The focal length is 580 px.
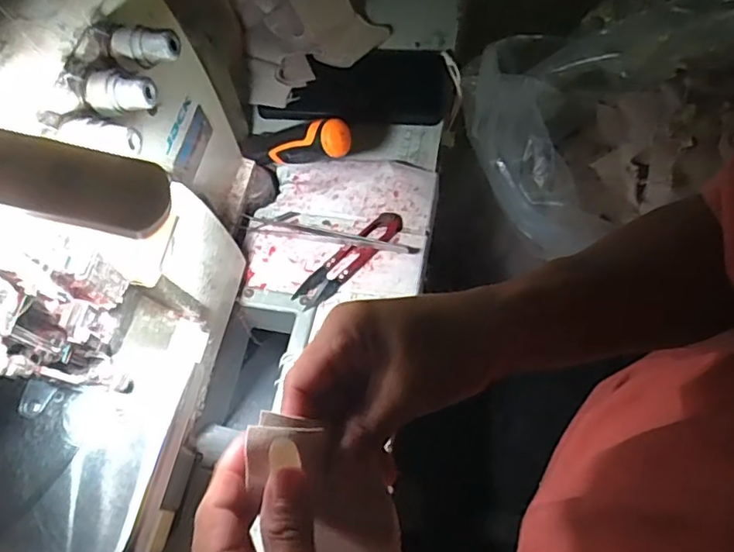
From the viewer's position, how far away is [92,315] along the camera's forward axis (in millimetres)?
303

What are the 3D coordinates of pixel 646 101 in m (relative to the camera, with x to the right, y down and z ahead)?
(0.250, -0.155, 0.519)

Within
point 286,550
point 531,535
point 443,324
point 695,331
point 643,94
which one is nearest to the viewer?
point 286,550

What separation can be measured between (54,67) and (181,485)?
25.3 centimetres

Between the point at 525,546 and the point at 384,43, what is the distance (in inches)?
18.01

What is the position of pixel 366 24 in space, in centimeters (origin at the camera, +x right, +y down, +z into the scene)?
(0.0, -24.3, 56.2)

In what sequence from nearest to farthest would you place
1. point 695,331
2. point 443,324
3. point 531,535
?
point 443,324, point 695,331, point 531,535

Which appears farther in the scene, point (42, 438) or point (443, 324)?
point (42, 438)

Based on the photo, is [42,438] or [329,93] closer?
[42,438]

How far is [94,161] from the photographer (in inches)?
9.09

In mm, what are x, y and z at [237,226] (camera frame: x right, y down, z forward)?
(-105, -40, 471)

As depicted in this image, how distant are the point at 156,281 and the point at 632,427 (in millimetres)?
342

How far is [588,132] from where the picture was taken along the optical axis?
65.4cm

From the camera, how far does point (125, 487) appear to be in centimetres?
28.8

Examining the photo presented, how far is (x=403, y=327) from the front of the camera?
0.832ft

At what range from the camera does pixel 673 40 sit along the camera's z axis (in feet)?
1.71

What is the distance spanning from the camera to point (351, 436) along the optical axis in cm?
24.9

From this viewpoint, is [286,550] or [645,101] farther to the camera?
[645,101]

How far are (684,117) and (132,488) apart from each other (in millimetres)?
485

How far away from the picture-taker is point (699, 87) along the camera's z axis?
1.574 ft

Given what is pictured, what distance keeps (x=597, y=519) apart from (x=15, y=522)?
327mm

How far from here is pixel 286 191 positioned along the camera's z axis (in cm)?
49.4

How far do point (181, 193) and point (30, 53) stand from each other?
11.3cm
